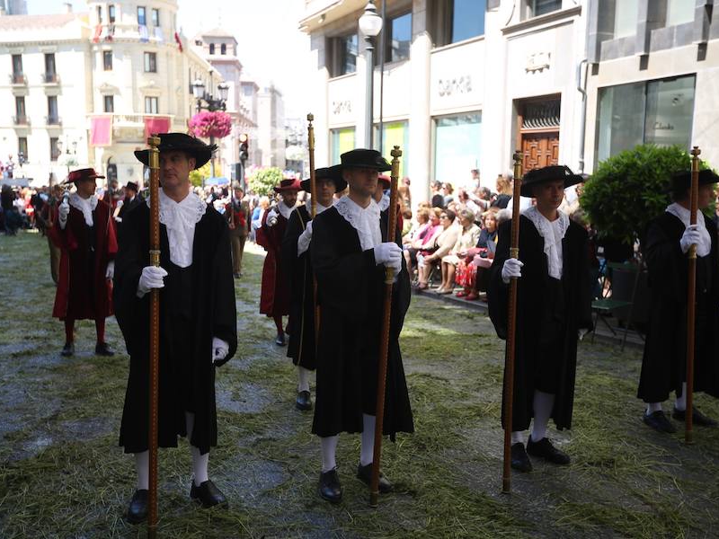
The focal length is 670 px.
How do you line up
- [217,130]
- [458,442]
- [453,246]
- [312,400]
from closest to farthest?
[458,442] < [312,400] < [453,246] < [217,130]

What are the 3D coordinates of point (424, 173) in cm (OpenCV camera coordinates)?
(187, -275, 1937)

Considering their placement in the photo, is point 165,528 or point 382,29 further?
point 382,29

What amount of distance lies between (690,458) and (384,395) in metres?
2.41

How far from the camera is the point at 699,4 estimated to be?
11539mm

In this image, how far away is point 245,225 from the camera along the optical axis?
15361mm

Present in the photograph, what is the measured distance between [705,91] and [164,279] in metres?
10.9

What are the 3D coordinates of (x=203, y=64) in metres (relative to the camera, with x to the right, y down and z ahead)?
(-15.66, -20.62, 67.61)

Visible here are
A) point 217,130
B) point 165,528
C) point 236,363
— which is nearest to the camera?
point 165,528

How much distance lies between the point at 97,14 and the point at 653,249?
59798 mm

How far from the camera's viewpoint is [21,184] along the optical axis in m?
42.0

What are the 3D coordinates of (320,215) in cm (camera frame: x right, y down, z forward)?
(-24, -34, 419)

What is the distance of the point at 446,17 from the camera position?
18.3 meters

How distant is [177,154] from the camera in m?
3.85

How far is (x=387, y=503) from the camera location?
161 inches

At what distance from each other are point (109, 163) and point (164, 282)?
5849 cm

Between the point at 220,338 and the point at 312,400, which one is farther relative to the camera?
the point at 312,400

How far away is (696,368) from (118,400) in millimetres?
4854

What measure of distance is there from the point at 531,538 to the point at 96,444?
3.12 meters

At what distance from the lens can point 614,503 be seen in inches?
162

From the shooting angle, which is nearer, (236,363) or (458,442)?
(458,442)

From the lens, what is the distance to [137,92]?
185ft

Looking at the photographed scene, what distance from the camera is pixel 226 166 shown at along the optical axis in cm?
7211
